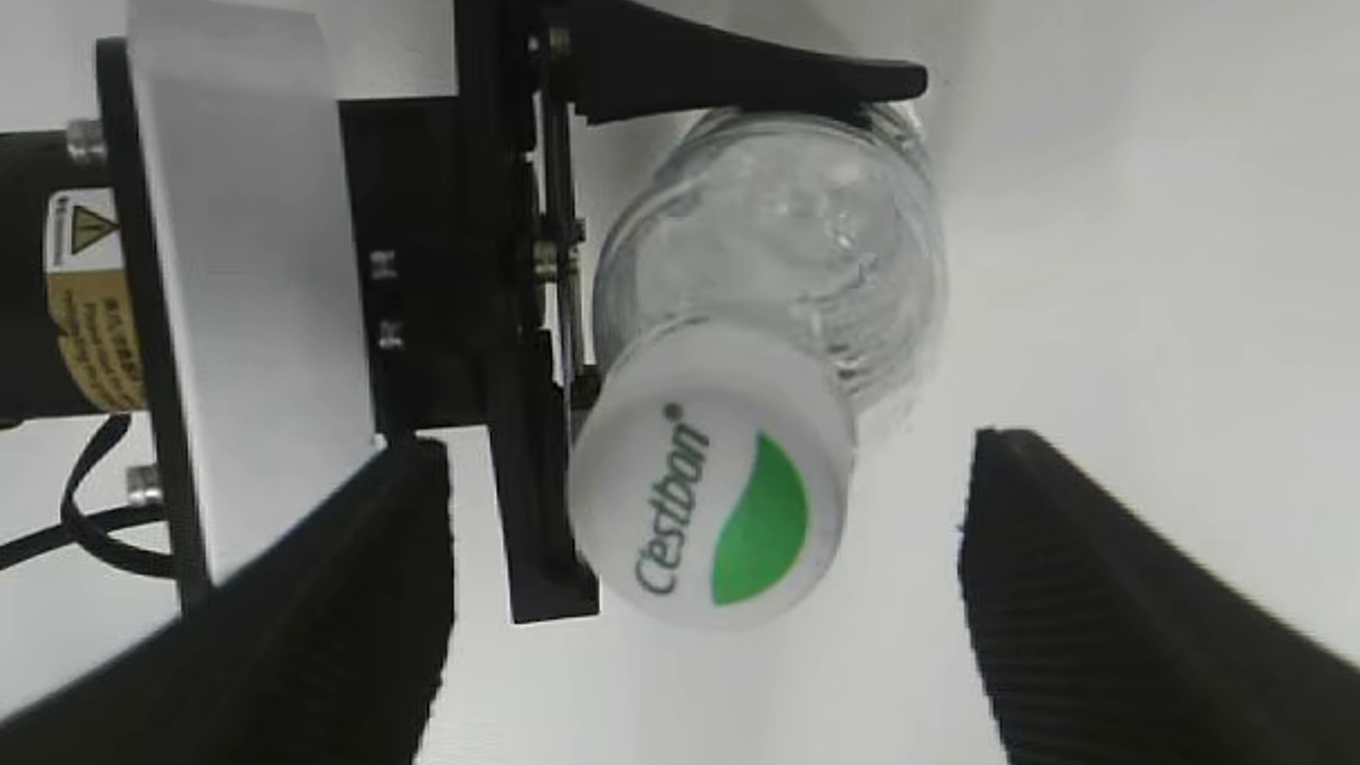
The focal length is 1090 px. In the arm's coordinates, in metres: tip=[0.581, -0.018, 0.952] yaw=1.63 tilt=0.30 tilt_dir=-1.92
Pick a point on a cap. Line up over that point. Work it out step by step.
Cap: pixel (710, 499)
Spot straight below the gripper: (719, 499)
Error right in the image ~ -0.001 m
Error up in the image ~ -0.001 m
Image right, in the arm's axes = (cos(yaw), sin(yaw)) = (cos(1.63), sin(1.63)) = (-0.059, 0.998)
Image up, in the arm's axes = (-sin(yaw), cos(yaw)) = (-0.998, -0.059)
Move = error right * image right + error up * image up = -0.001 * (-0.059, 0.998) + (-0.001) * (-0.998, -0.059) = (0.001, -0.001) m
Goal = tip + move = (0.581, -0.018) + (0.001, -0.001) = (0.582, -0.019) m
Length of the move = sqrt(0.001**2 + (-0.001)**2) = 0.001 m
Lined up already (within 0.02 m)? 0.001 < 0.02, so yes
